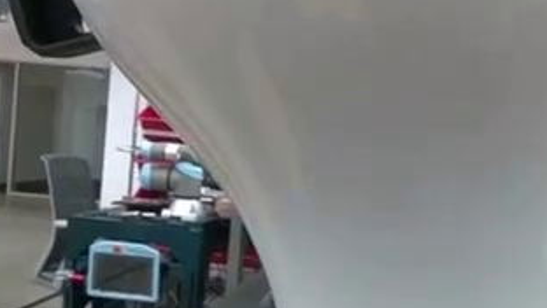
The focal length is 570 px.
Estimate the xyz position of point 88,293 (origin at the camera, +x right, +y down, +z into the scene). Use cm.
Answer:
(-72.3, 55.6, 233.6)

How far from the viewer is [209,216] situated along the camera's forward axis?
2.462 metres

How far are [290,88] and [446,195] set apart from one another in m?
0.020

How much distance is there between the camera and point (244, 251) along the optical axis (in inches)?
95.70

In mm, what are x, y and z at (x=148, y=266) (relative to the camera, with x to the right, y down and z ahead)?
(-490, 453, 2323)

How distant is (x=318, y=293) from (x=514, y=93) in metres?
0.033

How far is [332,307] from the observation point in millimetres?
68

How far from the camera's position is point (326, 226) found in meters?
0.064

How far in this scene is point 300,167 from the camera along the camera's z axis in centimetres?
6.3

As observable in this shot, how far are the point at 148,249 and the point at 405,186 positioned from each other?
232.1 centimetres

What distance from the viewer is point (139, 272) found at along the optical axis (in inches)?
91.66

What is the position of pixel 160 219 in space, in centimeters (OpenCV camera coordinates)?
(-44.6, 26.8, 235.4)

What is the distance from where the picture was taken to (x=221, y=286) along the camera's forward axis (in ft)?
8.263

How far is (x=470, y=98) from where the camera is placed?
0.053m

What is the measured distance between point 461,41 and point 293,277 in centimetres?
3.6

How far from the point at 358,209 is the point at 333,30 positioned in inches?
0.78

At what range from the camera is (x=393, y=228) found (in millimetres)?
61

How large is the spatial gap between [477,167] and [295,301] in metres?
0.029
